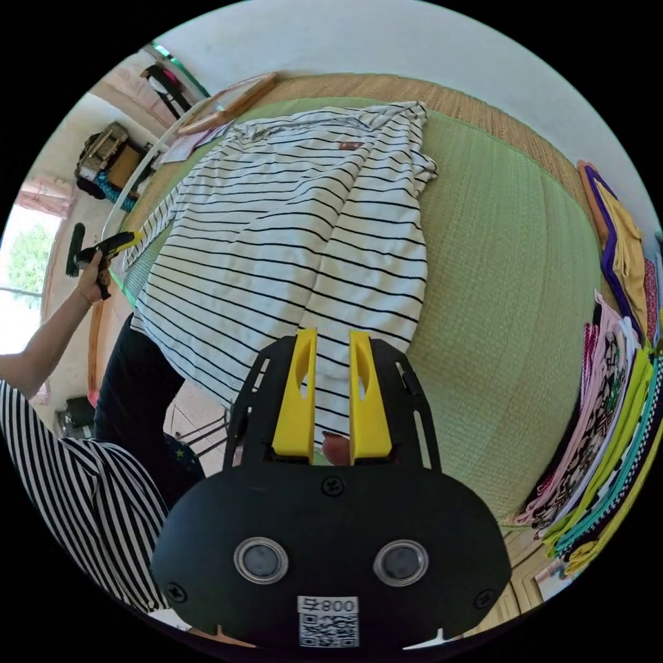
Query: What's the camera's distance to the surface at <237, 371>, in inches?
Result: That's 9.9 inches.
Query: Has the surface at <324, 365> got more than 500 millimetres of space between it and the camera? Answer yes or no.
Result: no
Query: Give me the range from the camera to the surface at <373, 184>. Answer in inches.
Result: Roughly 9.2 inches.
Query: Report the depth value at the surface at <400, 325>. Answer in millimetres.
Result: 222 millimetres or so.
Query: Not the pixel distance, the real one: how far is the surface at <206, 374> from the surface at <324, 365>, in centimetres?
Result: About 19.3 centimetres.
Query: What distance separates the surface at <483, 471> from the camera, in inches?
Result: Somewhere near 7.5 inches.
